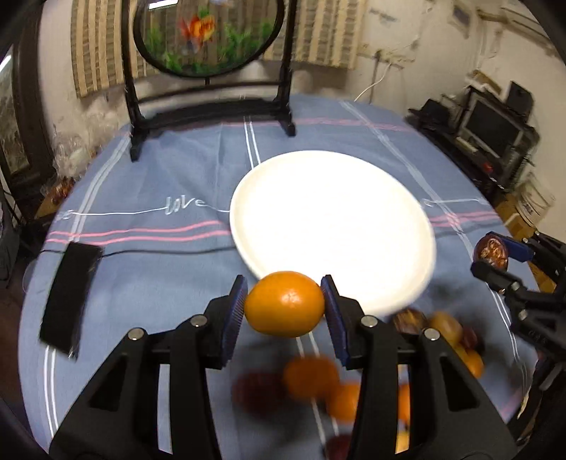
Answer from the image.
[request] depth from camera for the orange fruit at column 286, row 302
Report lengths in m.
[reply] It's roughly 0.096 meters from the lens.
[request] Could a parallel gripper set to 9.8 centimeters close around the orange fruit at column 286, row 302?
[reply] Yes.
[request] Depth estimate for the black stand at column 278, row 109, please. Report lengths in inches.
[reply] About 17.8 inches.
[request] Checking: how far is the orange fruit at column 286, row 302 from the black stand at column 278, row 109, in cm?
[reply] It's about 46.5 centimeters.
